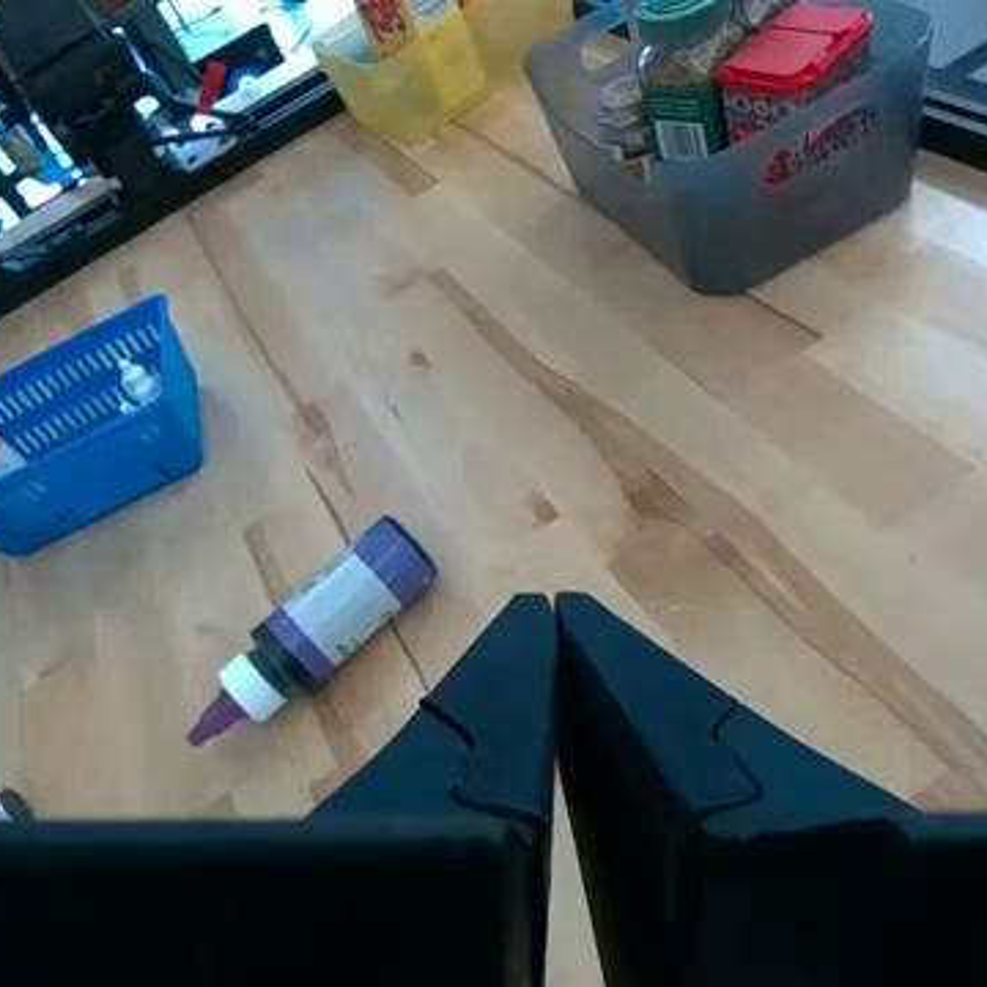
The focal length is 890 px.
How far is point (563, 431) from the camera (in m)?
0.419
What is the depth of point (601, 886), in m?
0.081
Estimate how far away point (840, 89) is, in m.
0.372
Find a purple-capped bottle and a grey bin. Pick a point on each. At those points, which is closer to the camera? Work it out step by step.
Purple-capped bottle: pixel (319, 626), depth ≈ 35.5 cm
Grey bin: pixel (727, 223), depth ≈ 40.3 cm
Comparison: 35.5 < 40.3
Closer to the camera: purple-capped bottle
